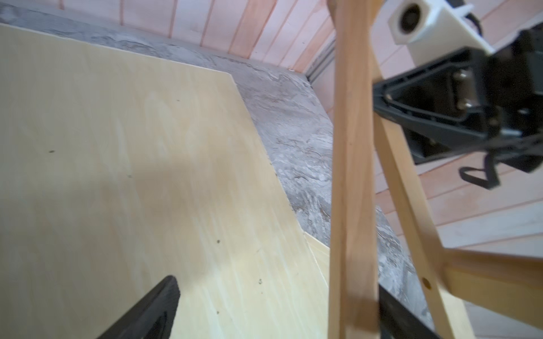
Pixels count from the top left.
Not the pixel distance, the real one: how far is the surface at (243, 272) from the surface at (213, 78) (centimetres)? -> About 24.0 cm.
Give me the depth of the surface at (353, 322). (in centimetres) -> About 6.6 cm.
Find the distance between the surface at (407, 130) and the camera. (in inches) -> About 6.1 in.
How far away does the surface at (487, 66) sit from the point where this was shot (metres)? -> About 0.123 m.
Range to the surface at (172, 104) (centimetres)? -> About 21.7 cm.
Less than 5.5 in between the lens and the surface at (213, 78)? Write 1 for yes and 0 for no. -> 0
